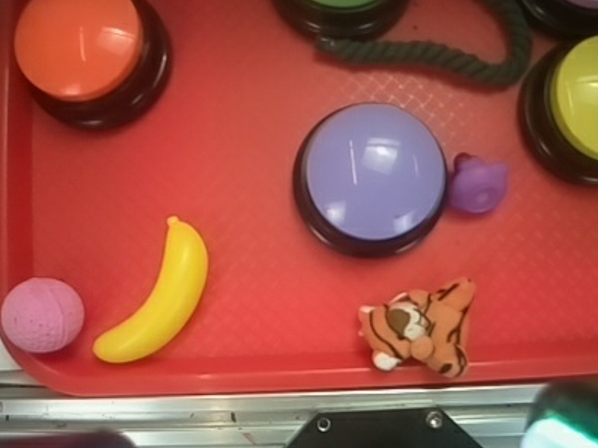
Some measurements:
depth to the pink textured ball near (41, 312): 25.8 centimetres
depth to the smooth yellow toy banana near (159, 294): 26.8 centimetres
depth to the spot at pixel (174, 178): 30.1 centimetres
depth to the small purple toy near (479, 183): 26.7 centimetres
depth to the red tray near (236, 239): 29.3 centimetres
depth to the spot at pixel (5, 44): 30.2 centimetres
